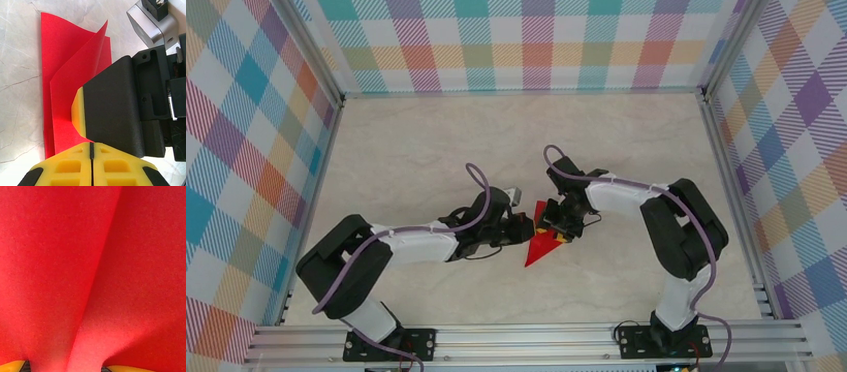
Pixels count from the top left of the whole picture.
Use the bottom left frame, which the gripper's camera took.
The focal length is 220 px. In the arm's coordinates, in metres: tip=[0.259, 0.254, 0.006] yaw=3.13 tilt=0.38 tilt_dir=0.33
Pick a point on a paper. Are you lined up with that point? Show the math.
Paper: at (74, 255)
Spot straight below the gripper: (70, 370)
Offset right in the picture ~ 0.002 m
Offset up in the picture ~ 0.054 m
Picture right, in the arm's axes = (cos(yaw), sin(yaw)) = (cos(3.13), sin(3.13)) = (-1.000, 0.012)
Picture up, in the arm's axes = (-sin(yaw), cos(yaw)) = (-0.012, -1.000)
Move = offset right * picture right + offset up * picture up = 0.002 * (-1.000, 0.012) + 0.054 * (-0.012, -1.000) = (-0.003, -0.054) m
Target = tip + move = (0.259, 0.254) + (-0.003, -0.054) = (0.256, 0.200) m
Length of the move = sqrt((-0.003)**2 + (-0.054)**2) = 0.054 m
Lined up (within 0.02 m)? 0.054 >= 0.02, so no
